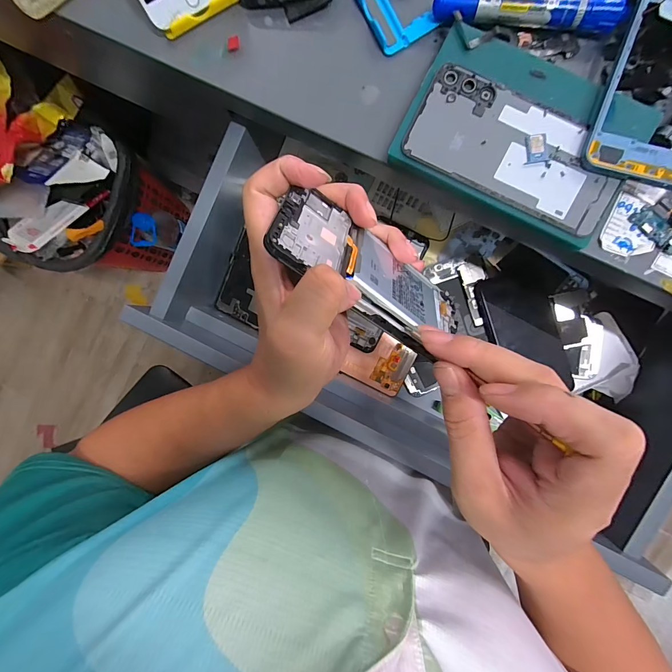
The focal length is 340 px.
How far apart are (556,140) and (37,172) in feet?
2.81

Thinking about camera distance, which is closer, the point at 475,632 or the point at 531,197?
the point at 475,632

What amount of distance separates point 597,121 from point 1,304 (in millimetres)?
1526

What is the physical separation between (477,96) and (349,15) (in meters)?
0.12

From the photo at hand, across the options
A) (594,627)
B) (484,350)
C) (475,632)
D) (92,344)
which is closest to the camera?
(484,350)

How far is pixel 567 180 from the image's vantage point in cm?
24.9

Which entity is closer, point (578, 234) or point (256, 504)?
point (256, 504)

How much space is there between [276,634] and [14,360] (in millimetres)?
1369

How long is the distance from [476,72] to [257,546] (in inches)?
13.84

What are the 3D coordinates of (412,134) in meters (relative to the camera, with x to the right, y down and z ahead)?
(0.058, -0.153, 0.256)

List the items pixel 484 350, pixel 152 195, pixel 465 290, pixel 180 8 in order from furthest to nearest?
pixel 152 195
pixel 465 290
pixel 180 8
pixel 484 350

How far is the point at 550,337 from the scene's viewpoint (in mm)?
400

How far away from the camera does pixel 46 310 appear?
1.06m

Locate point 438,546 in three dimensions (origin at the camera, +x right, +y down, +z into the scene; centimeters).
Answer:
(7.5, 15.5, 25.0)

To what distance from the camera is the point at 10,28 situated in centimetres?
55.5

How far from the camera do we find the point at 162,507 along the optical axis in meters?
0.21

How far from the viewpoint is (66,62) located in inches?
23.95

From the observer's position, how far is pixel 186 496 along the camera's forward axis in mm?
223

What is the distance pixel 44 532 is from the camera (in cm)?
20.6

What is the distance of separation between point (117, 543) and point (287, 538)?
3.61 inches

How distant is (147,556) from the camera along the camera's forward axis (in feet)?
0.56

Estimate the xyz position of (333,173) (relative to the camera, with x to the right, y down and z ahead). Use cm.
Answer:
(-0.3, -20.1, 41.6)
